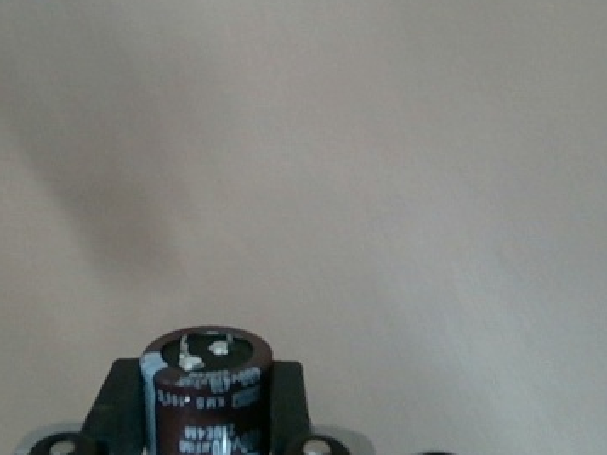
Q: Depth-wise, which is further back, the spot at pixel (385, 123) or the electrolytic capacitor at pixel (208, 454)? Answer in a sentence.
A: The more distant is the spot at pixel (385, 123).
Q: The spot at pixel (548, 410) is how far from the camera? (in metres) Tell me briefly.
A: Roughly 0.271 m from the viewpoint.
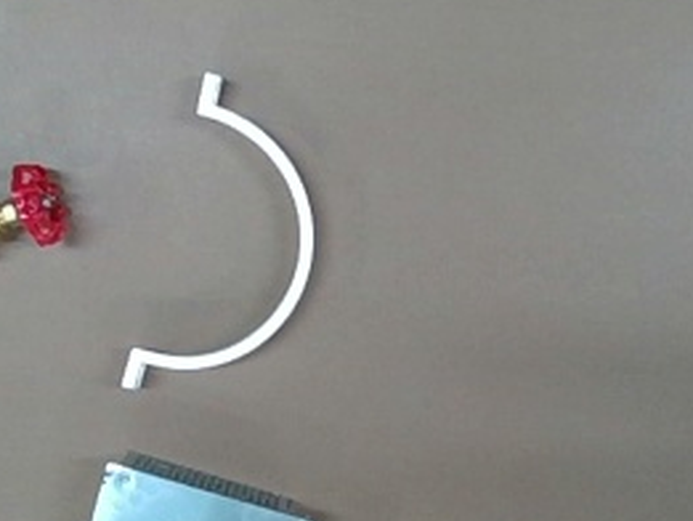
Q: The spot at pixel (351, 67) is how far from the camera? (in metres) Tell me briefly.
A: Roughly 0.639 m from the viewpoint.
